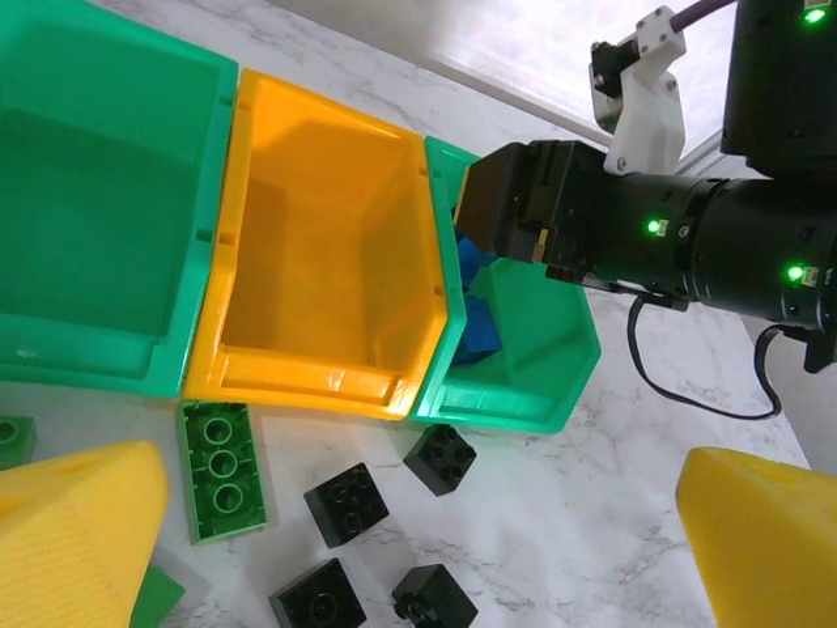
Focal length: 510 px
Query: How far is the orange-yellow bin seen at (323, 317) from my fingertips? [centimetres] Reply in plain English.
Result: Around 24.1 centimeters, I'd say.
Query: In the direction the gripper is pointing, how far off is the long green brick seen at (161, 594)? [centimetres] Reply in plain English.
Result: Roughly 4.7 centimeters ahead of the tips.
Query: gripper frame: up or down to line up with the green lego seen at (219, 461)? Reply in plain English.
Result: In the gripper's own frame, the vertical direction toward the green lego seen at (219, 461) is down.
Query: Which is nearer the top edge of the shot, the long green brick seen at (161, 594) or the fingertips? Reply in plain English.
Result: The fingertips are nearer the top of the shot than the long green brick seen at (161, 594).
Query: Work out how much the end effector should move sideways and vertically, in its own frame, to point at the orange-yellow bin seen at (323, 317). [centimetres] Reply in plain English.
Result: The in-plane displacement from the gripper axis to the orange-yellow bin seen at (323, 317) amounts to 6.4 centimeters left and 9.2 centimeters down.
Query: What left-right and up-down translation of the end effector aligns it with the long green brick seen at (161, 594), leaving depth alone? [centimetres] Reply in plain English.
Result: Move 10.1 centimeters left and 12.0 centimeters down to align with the long green brick seen at (161, 594).
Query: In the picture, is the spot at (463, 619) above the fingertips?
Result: No.
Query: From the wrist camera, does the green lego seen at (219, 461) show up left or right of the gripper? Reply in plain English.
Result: Pretty sure it's left.
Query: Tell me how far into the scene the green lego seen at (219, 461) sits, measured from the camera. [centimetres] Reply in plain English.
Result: About 24.6 centimeters from the camera.
